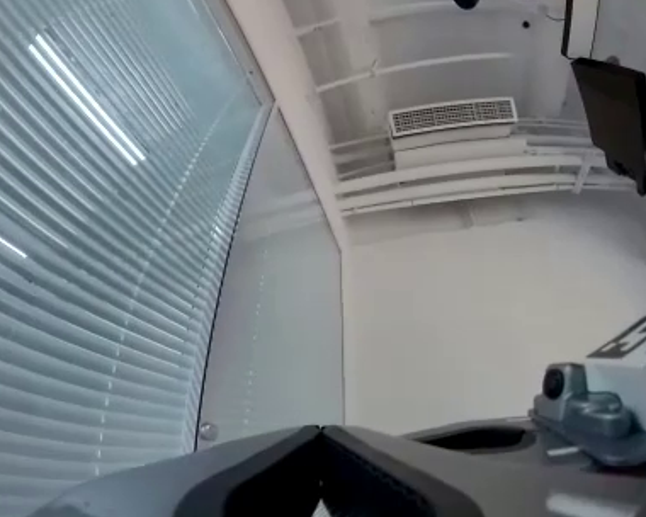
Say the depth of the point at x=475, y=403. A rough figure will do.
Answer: The distance from the camera to the point at x=475, y=403 is 1.29 m.
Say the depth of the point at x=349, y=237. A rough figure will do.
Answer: The distance from the camera to the point at x=349, y=237 is 2.22 m.
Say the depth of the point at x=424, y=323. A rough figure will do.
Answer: The distance from the camera to the point at x=424, y=323 is 1.65 m.
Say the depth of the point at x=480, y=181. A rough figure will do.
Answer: The distance from the camera to the point at x=480, y=181 is 1.89 m.
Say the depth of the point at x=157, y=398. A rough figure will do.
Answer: The distance from the camera to the point at x=157, y=398 is 0.31 m.
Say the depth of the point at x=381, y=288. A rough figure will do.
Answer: The distance from the camera to the point at x=381, y=288 is 1.87 m.
